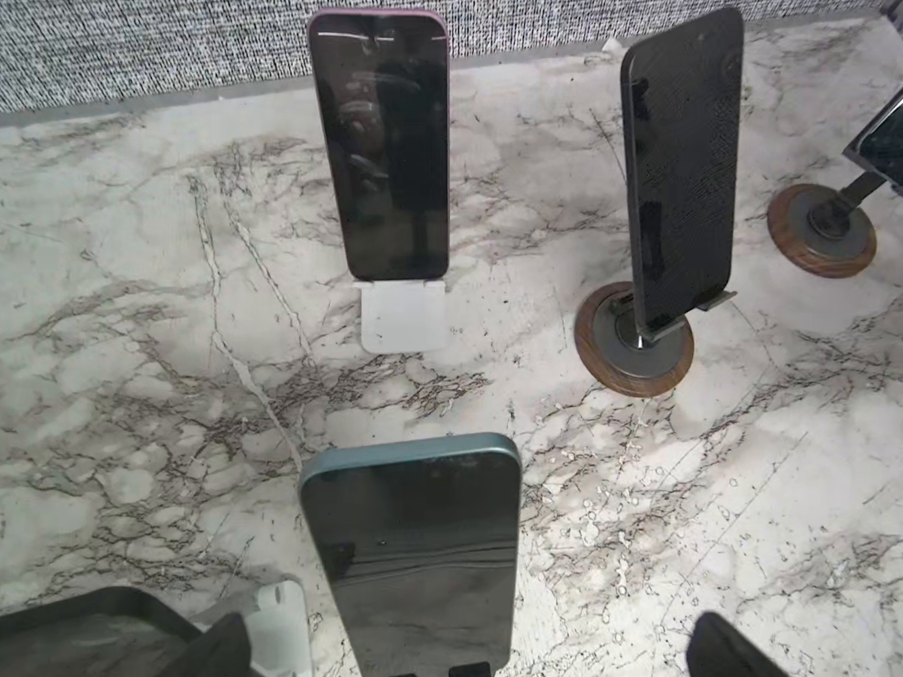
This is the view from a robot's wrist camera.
If you reflected this image in a mirror held along its side edge, would the reflection show the teal phone at pixel [415, 556] to the left or right of the dark phone at pixel [31, 653]? Answer: left
If the dark phone at pixel [31, 653] drifted to the left in the image and the teal phone at pixel [415, 556] didn't move, would the two get closer horizontally? Answer: no
